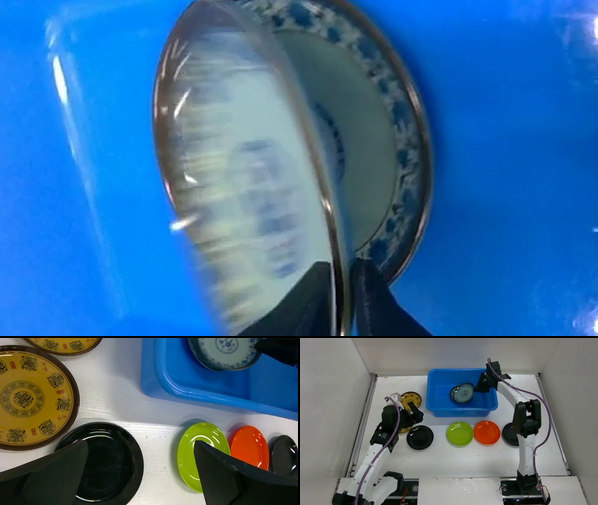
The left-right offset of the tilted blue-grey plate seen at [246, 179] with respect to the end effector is 4.0cm left.
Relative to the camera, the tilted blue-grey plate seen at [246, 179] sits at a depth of 20.7cm.
